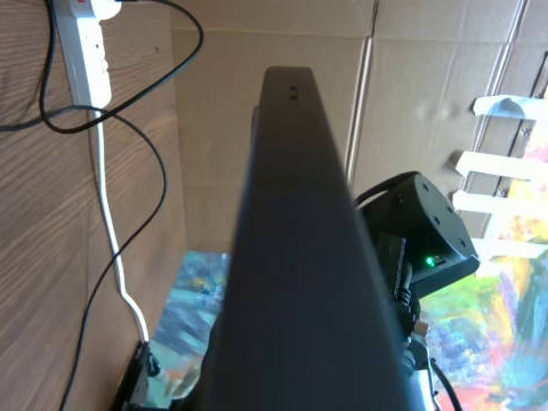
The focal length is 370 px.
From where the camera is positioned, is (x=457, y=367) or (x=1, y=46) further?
(x=457, y=367)

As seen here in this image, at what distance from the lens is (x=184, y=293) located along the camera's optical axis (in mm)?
1192

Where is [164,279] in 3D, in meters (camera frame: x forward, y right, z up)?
(0.859, -0.255, -0.172)

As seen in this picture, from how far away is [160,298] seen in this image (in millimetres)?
823

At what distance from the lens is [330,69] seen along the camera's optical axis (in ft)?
2.825

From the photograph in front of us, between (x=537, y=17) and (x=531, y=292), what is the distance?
0.815 meters

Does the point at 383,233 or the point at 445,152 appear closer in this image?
the point at 383,233

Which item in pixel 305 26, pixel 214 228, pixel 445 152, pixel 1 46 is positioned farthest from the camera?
pixel 214 228

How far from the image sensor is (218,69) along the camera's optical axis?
86.2 centimetres

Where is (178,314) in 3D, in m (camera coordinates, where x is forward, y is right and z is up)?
(1.233, -0.321, -0.365)

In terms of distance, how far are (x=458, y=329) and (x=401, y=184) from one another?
4.098 ft

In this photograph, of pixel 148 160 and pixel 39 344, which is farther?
pixel 148 160

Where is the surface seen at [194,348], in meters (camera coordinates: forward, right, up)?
(1.304, -0.282, -0.508)

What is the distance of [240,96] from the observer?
0.891m

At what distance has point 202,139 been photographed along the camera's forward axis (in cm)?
94.2

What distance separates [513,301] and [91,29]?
135.4cm

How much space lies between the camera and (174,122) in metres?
0.884

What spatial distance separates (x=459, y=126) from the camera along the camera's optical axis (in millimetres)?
926

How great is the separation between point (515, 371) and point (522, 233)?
60.4 centimetres

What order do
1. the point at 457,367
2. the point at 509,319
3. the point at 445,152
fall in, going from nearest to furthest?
the point at 445,152 < the point at 509,319 < the point at 457,367

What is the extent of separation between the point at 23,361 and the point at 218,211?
2.288 feet

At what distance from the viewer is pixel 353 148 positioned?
95.6 cm
